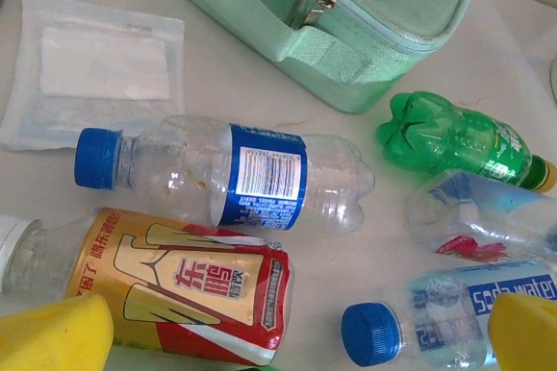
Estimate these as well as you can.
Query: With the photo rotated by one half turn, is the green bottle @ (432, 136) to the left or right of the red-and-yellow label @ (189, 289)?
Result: left
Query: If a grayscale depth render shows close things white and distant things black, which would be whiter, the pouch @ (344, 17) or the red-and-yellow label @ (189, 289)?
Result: the red-and-yellow label
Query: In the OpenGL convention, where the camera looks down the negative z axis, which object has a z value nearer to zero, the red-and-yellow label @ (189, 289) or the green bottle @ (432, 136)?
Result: the red-and-yellow label
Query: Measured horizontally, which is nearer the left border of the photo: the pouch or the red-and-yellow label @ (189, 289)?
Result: the red-and-yellow label
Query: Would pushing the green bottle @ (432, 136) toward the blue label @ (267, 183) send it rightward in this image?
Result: no
